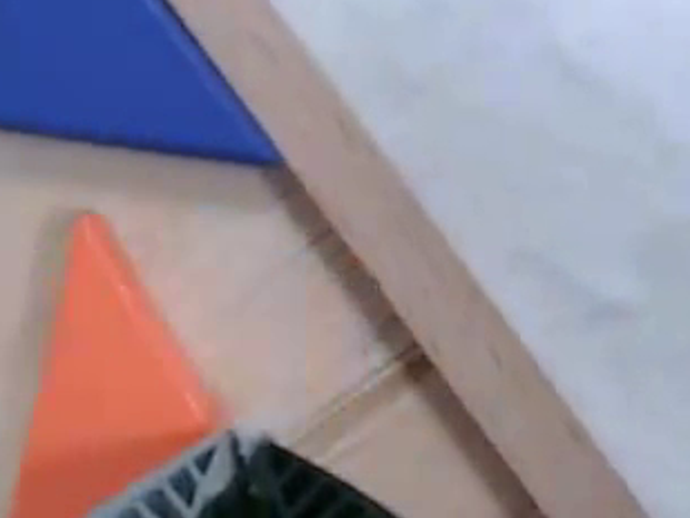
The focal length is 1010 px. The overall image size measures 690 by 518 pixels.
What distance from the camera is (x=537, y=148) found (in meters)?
0.125

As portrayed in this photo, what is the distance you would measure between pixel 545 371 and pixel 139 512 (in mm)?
53

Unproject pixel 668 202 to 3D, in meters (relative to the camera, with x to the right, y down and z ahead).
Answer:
(0.040, -0.007, 0.126)

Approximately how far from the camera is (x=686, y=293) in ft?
0.417

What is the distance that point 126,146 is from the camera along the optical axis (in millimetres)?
122

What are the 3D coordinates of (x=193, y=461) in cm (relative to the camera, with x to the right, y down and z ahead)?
(-1.8, 2.4, 11.6)

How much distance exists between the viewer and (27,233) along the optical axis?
125mm

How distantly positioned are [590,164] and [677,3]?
21 mm

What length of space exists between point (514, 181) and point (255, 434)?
0.045 m

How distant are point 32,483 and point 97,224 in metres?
0.034

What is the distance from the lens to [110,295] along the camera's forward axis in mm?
123

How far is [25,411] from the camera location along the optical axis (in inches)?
4.99

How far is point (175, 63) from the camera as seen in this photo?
0.392 ft

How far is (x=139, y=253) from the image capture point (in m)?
0.125
